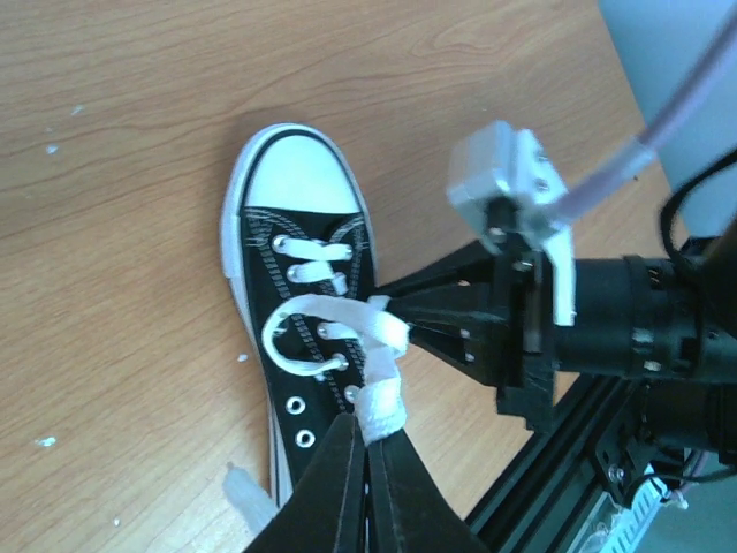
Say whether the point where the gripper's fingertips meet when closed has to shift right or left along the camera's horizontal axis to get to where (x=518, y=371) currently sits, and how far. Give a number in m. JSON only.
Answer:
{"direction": "right", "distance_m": 0.071}

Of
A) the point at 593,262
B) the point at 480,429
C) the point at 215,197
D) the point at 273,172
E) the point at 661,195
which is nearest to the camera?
the point at 593,262

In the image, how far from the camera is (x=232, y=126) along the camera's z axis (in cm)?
26.6

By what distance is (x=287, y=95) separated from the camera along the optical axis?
288 mm

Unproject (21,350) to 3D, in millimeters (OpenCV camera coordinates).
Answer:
(-154, 32, 200)

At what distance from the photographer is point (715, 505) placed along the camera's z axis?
506 mm

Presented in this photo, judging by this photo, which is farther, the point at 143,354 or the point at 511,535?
the point at 511,535

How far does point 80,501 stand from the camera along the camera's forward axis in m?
0.204

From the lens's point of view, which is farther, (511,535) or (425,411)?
(511,535)

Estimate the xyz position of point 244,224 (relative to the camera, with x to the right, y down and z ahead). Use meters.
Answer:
(-0.061, -0.028, 0.231)

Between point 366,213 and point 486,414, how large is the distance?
18.4cm

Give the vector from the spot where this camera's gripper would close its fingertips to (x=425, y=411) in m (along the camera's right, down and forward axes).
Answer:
(0.042, 0.058, 0.219)

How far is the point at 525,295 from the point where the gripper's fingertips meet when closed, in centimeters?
13.8

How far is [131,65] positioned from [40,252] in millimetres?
111

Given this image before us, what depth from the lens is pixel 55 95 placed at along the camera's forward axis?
8.67 inches

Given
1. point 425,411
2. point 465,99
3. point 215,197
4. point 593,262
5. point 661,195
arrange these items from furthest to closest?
point 661,195
point 465,99
point 425,411
point 215,197
point 593,262

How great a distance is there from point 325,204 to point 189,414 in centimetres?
13.3

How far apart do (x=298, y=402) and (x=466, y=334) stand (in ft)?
0.299

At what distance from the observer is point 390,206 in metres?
0.321

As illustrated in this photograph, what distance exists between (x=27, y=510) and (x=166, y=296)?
0.109 m

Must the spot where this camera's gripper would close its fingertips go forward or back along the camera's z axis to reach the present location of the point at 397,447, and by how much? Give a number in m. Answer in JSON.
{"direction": "back", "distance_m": 0.018}

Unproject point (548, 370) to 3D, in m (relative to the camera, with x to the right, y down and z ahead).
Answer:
(0.076, 0.038, 0.185)

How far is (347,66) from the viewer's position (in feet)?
1.039

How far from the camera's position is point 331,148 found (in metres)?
0.258

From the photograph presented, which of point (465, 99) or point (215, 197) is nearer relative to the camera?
point (215, 197)

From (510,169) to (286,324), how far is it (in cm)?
13.0

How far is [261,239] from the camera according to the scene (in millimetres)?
231
